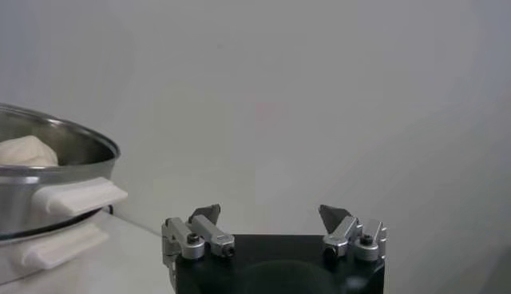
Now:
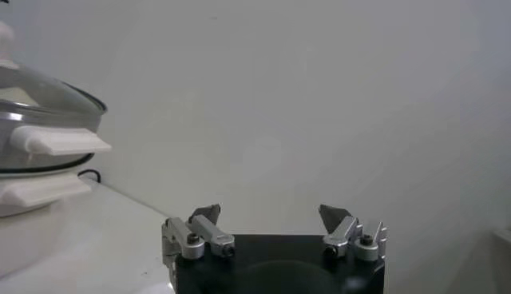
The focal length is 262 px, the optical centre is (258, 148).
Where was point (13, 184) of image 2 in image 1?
[35, 245]
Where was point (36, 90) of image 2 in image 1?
[48, 134]
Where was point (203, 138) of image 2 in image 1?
[213, 165]
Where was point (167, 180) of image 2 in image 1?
[179, 208]
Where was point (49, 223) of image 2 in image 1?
[68, 273]
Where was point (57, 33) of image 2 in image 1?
[63, 69]
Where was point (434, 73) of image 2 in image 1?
[443, 88]
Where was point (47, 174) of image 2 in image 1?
[66, 229]
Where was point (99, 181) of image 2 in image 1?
[111, 213]
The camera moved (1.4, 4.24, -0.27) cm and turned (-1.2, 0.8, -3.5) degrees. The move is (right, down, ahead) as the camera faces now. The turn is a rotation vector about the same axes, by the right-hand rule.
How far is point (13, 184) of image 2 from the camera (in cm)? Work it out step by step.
Match in image 1: (35, 245)
Lens distortion: small
Without the rotation = (35, 245) rotated by (1.2, -0.8, 3.5) degrees = (25, 226)
Parallax in y = 226 - 184 = 42 px
Pixels from centre = 226 - 148 = 78 px
Depth = (focal length * move down - pixels from centre * move ahead) / parallax = (262 * 4.24 - 78 * (-0.27)) / 42 = (1110.88 - (-21.06)) / 42 = 1131.94 / 42 = 27.0 cm
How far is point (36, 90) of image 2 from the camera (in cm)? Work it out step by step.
Match in image 1: (48, 134)
Lens distortion: small
Without the rotation = (48, 134) rotated by (1.2, -0.8, 3.5) degrees = (43, 115)
Parallax in y = 115 - 90 = 25 px
Pixels from centre = 115 - 148 = -33 px
Depth = (focal length * move down - pixels from centre * move ahead) / parallax = (262 * 4.24 - (-33) * (-0.27)) / 25 = (1110.88 - 8.91) / 25 = 1101.97 / 25 = 44.1 cm
